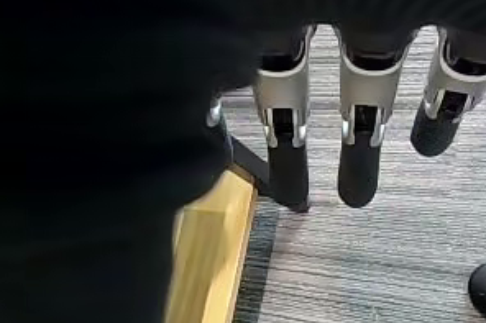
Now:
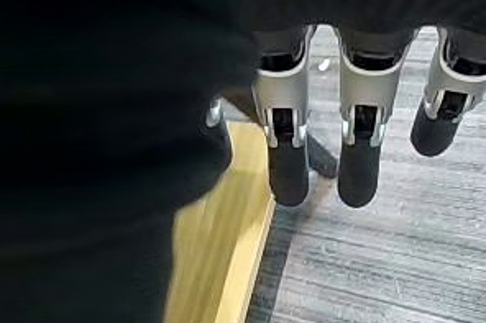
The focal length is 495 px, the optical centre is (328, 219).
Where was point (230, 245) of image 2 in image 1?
[206, 285]
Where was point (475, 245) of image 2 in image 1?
[449, 268]
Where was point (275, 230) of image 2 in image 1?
[249, 267]
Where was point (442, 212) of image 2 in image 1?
[414, 238]
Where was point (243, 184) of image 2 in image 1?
[216, 224]
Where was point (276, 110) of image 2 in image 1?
on the gripper
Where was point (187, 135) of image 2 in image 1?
on the gripper
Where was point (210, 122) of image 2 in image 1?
on the gripper
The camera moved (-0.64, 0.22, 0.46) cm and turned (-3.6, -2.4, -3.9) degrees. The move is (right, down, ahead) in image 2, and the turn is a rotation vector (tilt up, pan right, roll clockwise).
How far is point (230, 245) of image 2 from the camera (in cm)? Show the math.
Match in image 1: (206, 285)
Lens distortion: small
Corrected for the turn = (206, 285) rotated by (3.6, 2.4, 3.9) degrees = (225, 246)
Disparity in x = 225 - 230 = -5 px, too small to triangulate
Depth ≈ 55.4 cm
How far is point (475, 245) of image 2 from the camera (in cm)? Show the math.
Match in image 1: (449, 268)
Lens distortion: small
Corrected for the turn = (449, 268) rotated by (3.6, 2.4, 3.9) degrees = (468, 246)
Disparity in x = 468 - 475 = -7 px, too small to triangulate
Depth ≈ 55.5 cm
